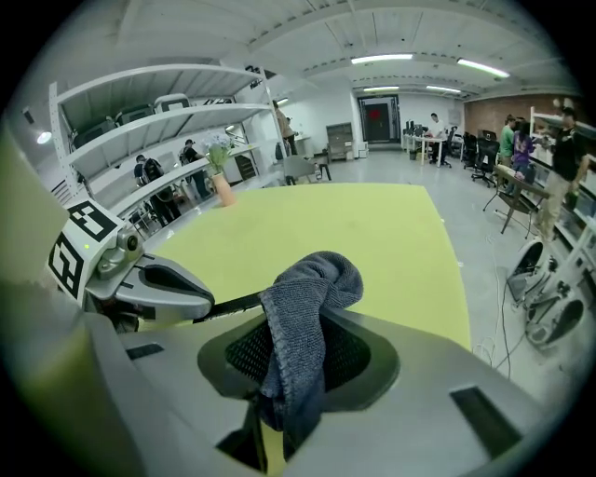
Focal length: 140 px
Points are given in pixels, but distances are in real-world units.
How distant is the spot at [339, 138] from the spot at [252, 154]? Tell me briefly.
~347.9 centimeters
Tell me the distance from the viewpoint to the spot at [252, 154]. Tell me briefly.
Close to 193.0 centimeters.
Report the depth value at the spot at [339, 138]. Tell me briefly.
396.9 centimeters, roughly.
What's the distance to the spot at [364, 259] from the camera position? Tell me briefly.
Estimated at 19.0 centimeters.
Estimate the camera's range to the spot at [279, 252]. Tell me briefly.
Approximately 24.4 centimeters.
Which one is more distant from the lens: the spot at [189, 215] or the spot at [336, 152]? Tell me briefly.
The spot at [336, 152] lies farther out.
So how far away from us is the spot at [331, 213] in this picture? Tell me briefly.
Maybe 30.8 centimeters.
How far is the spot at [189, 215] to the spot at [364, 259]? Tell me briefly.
Looks like 150.6 centimeters.
